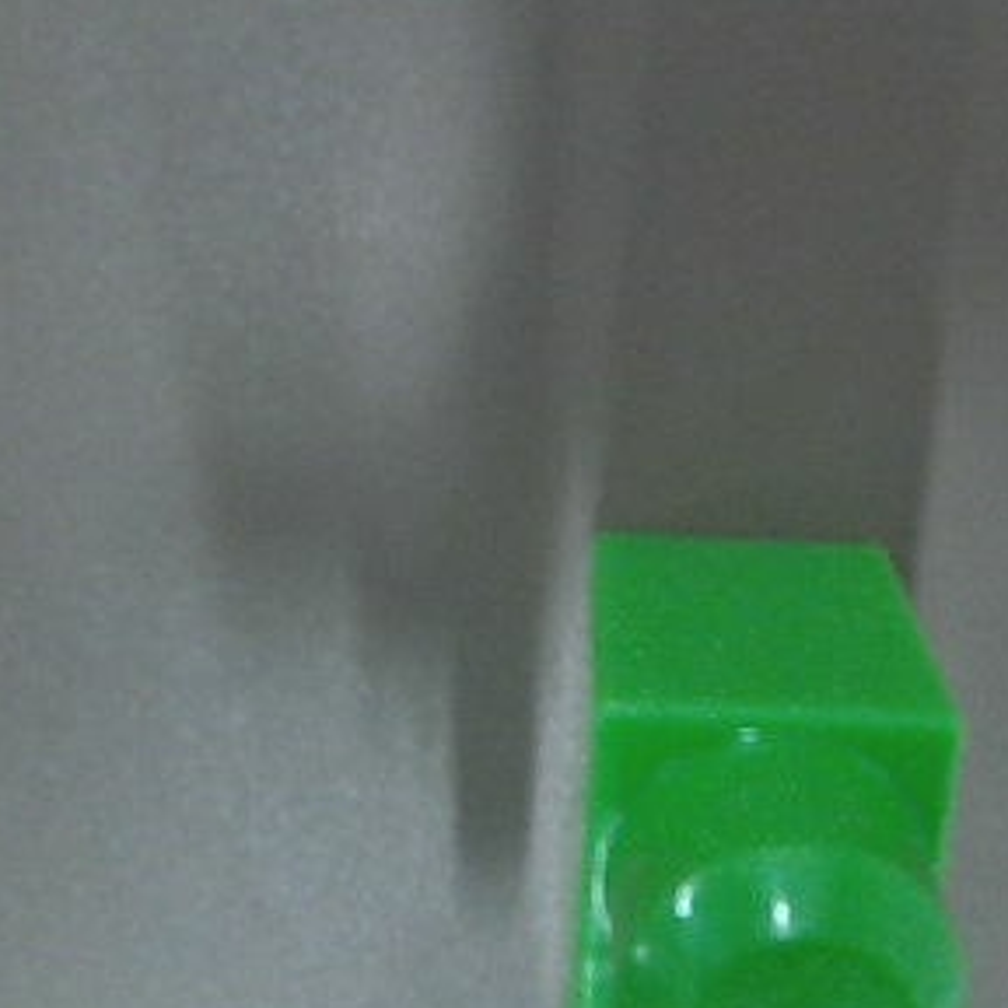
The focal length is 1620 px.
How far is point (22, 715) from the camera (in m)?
0.177
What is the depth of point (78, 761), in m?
0.179
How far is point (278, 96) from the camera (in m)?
0.163
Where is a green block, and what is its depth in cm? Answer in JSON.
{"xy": [764, 960], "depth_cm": 12.3}
